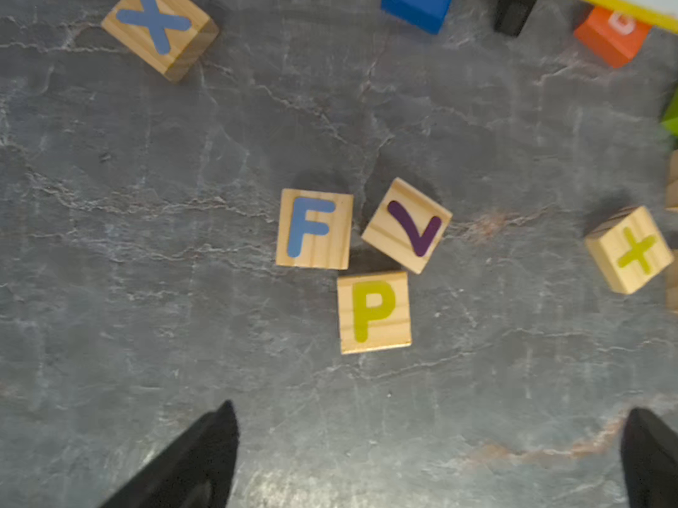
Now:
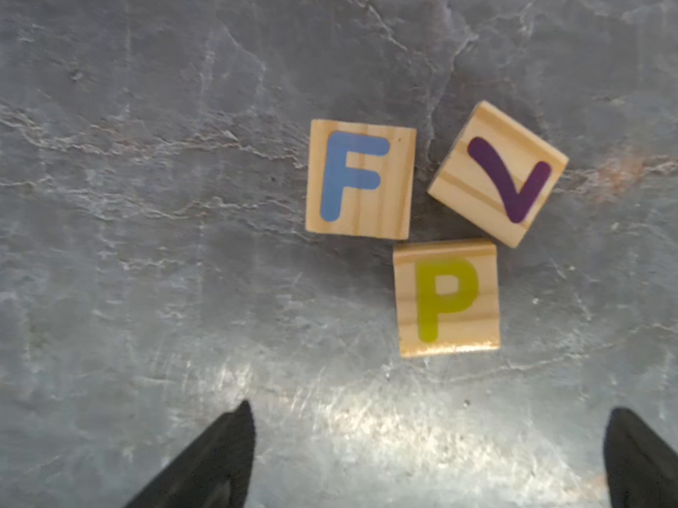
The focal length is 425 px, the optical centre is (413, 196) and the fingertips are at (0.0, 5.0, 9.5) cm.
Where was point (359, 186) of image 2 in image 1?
[314, 233]
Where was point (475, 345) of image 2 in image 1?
[395, 344]
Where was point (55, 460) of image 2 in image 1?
[54, 462]
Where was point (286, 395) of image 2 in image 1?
[252, 395]
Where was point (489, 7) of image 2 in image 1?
[402, 117]
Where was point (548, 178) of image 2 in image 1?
[439, 227]
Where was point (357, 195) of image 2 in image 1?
[313, 239]
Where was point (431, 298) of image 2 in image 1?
[363, 309]
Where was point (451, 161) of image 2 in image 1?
[376, 216]
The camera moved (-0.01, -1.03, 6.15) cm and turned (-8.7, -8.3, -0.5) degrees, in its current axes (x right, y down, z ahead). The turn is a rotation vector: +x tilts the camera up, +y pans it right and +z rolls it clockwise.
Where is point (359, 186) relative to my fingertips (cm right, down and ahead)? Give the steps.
Same point in image 1: (314, 233)
Lens distortion: small
Without the rotation = (314, 233) rotated by (8.7, 8.3, 0.5) degrees = (377, 168)
Parallax in x = 377 - 359 = 18 px
Pixels from centre = 377 - 413 = -36 px
Depth = (focal length · move right - pixels from centre · move ahead) / parallax = (425 · (-0.01) - (-36) · 6.15) / 18 = (-4.25 - (-221.4)) / 18 = 217.15 / 18 = 12.1 cm
Right of the camera = (x - centre x) · depth / focal length = (359 - 413) · 12.1 / 425 = -1.5 cm
Down from the camera = (y - centre y) · depth / focal length = (186 - 196) · 12.1 / 425 = -0.3 cm
Offset = (right, down, depth) - fingertips = (-1.5, -0.3, 12.1) - (0.0, 5.0, 9.5) = (-1.5, -5.3, 2.6) cm
Between the fingers? no
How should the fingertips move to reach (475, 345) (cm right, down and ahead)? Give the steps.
Same point in image 1: (395, 344)
Lens distortion: small
Without the rotation = (395, 344) rotated by (8.7, 8.3, 0.5) degrees = (455, 275)
Parallax in y = 275 - 345 = -70 px
Pixels from centre = 275 - 196 = 79 px
Depth = (focal length · move down - pixels from centre · move ahead) / parallax = (425 · (-1.03) - 79 · 6.15) / (-70) = (-437.75 - 485.85) / (-70) = -923.6 / (-70) = 13.2 cm
Right of the camera ≈ 1.9 cm
Down from the camera ≈ 4.4 cm
Offset = (right, down, depth) - fingertips = (1.9, 4.4, 13.2) - (0.0, 5.0, 9.5) = (1.9, -0.6, 3.7) cm
Between the fingers? no
